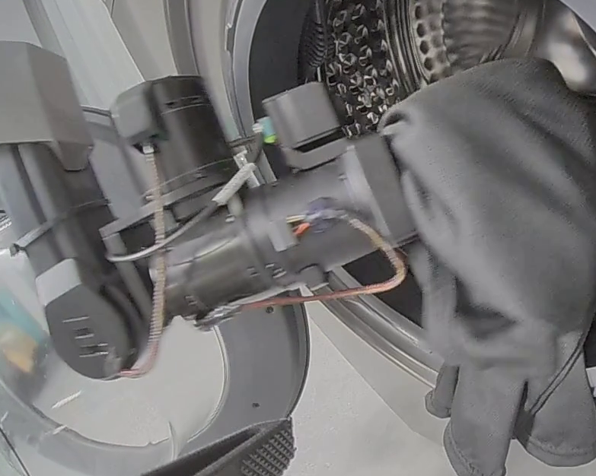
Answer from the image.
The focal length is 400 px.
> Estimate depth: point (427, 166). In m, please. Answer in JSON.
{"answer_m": 0.156}
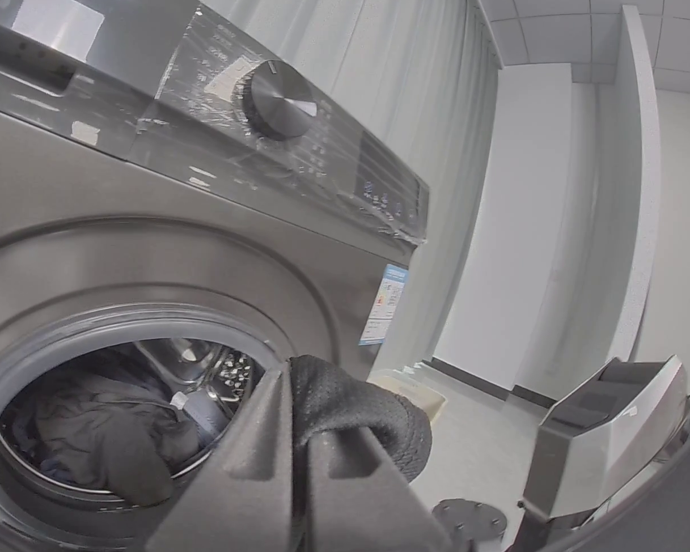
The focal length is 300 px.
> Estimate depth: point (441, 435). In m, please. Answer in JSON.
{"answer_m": 1.438}
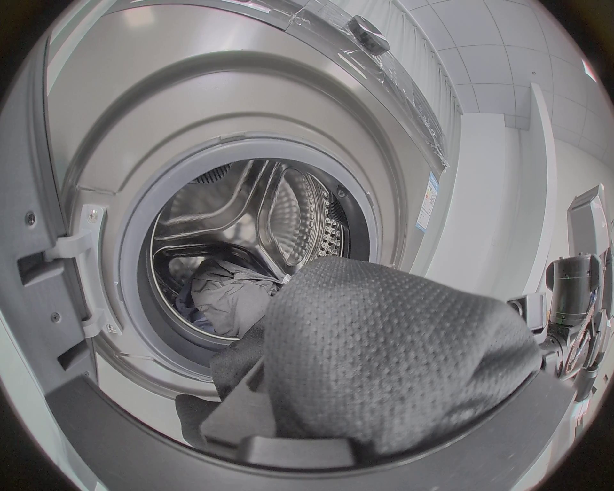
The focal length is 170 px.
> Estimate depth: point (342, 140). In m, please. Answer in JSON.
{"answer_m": 0.153}
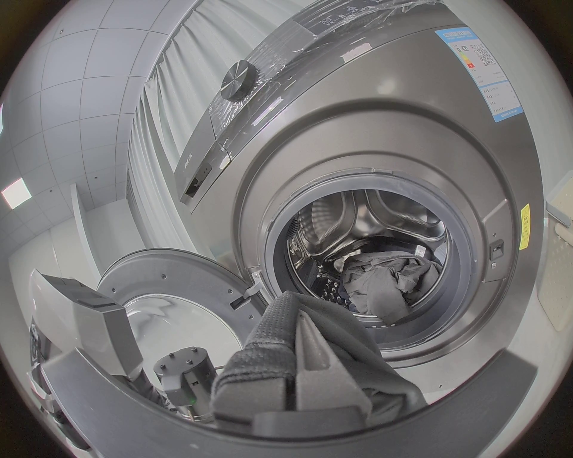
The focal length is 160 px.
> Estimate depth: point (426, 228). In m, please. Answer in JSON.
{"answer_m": 0.354}
